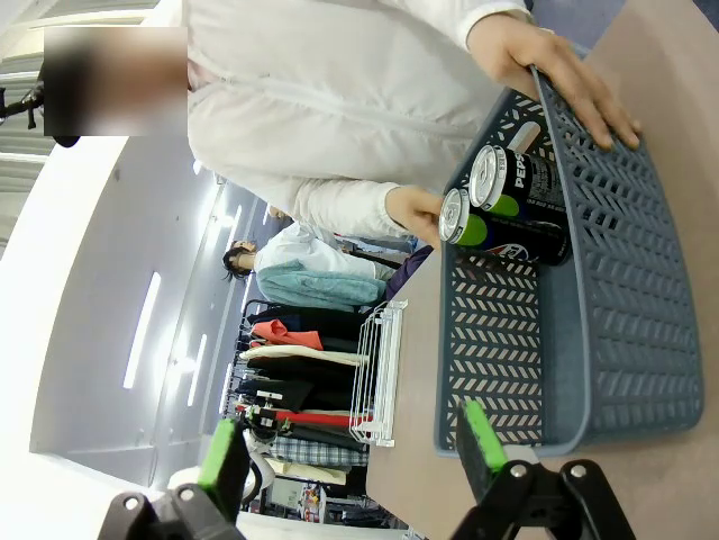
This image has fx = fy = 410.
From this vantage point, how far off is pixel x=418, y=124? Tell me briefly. Close to 59.0 cm.
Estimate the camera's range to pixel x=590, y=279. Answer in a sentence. That's 22.7 cm.
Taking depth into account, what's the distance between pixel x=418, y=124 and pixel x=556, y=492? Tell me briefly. approx 58.2 cm
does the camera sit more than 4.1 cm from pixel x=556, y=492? yep
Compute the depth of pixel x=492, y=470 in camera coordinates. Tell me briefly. Somewhere near 10.5 cm.
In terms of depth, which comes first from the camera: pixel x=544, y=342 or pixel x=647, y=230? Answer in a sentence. That's pixel x=647, y=230.
